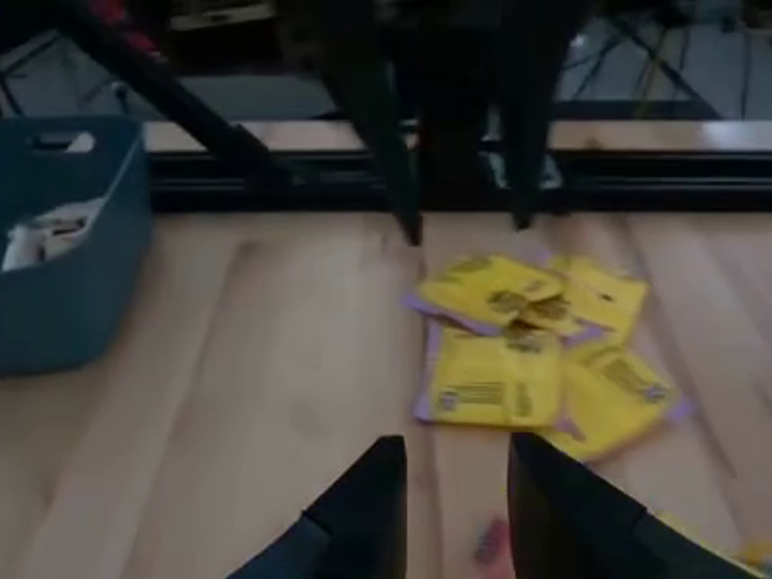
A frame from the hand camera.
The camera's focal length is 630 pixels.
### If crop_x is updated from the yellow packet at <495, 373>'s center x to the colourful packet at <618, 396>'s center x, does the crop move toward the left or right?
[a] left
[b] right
[b]

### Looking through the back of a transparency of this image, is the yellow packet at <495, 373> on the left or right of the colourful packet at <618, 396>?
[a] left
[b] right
[b]

